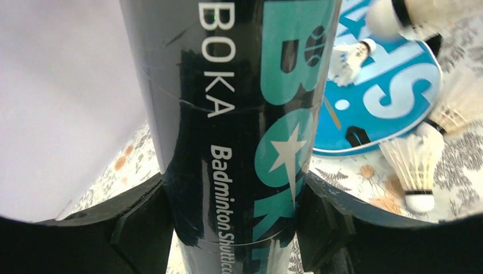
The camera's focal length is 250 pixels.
**my fingertips and the black tube near (232,74): how far apart?
A) 9.4 centimeters
B) 4.4 centimeters**
A)

**Tell me which way, left or right, the TCP should go for the white feather shuttlecock near (413,152).
A) left
B) right**
B)

